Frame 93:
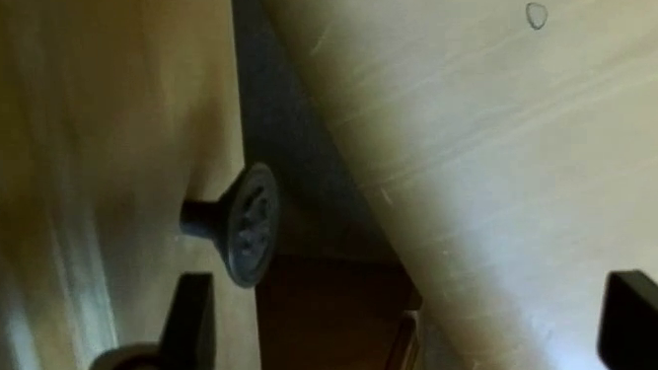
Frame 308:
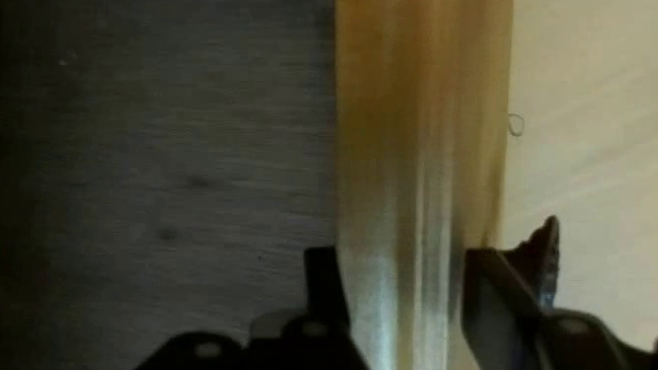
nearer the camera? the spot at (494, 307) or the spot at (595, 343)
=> The spot at (595, 343)
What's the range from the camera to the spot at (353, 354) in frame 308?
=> 12.0 cm
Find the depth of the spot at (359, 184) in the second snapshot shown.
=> 15.9 cm
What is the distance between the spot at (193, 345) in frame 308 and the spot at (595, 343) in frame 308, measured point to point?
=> 6.8 cm
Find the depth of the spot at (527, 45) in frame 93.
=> 39.2 cm
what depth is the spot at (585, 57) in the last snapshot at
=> 42.7 cm
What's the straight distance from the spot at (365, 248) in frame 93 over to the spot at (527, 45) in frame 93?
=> 56.3 cm
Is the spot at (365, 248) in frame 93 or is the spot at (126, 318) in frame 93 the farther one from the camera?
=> The spot at (365, 248) in frame 93
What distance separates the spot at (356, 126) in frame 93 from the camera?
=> 43.4 cm
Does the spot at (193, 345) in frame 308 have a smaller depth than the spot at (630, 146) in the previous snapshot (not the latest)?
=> Yes
